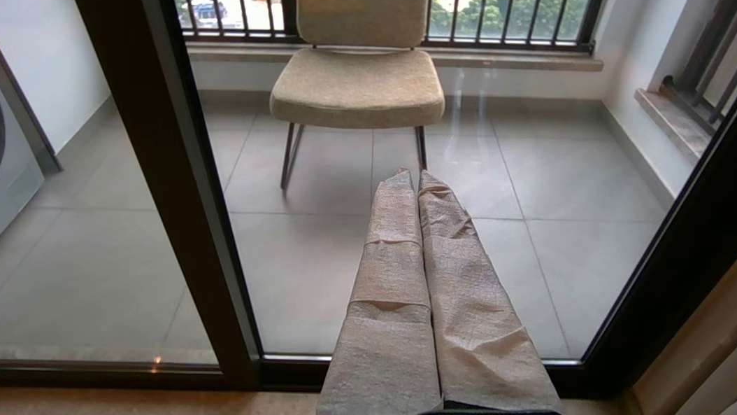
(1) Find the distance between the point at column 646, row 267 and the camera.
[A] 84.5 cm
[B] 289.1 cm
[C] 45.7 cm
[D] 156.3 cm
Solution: A
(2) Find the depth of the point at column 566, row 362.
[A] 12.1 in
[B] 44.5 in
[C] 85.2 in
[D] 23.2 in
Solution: B
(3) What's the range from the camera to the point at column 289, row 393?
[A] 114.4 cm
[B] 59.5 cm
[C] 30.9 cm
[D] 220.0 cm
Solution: A
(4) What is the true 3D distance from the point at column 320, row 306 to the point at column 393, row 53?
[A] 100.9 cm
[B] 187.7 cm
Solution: A
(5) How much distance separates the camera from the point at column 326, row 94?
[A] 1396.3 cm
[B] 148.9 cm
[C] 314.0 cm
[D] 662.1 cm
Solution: B
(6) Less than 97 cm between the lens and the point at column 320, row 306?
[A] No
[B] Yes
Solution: A
